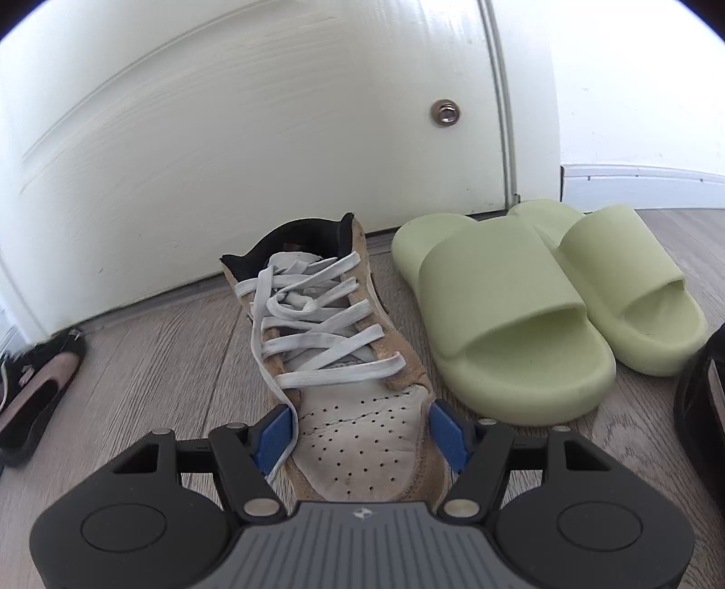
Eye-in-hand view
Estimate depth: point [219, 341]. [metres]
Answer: 0.314 metres
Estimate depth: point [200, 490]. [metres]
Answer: 0.172 metres
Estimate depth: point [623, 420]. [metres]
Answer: 0.160 metres
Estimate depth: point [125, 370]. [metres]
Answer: 0.318 metres
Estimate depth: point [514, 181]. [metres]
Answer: 0.334 metres
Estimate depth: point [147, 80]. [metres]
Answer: 0.231 metres
